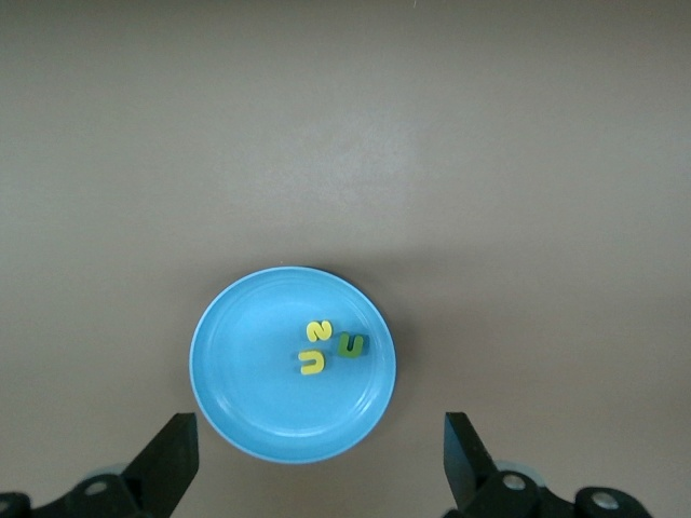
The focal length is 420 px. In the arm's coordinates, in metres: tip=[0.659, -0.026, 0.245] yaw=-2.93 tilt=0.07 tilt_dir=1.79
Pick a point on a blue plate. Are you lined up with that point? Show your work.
Blue plate: pixel (243, 394)
Spot straight below the gripper: (338, 290)
Error right in the image ≈ -0.099 m
Error up in the image ≈ -0.107 m
Image right, in the arm's axes = (cos(yaw), sin(yaw)) = (cos(-2.93), sin(-2.93)) = (-0.978, -0.210)
Image up, in the arm's axes = (-sin(yaw), cos(yaw)) = (0.210, -0.978)
Move = error right * image right + error up * image up = -0.099 * (-0.978, -0.210) + (-0.107) * (0.210, -0.978) = (0.074, 0.125) m
New position = tip + move = (0.659, -0.026) + (0.074, 0.125) = (0.733, 0.099) m
Distance to move = sqrt(0.074^2 + 0.125^2) = 0.145 m
Lined up (within 0.02 m)? 0.145 >= 0.02, so no
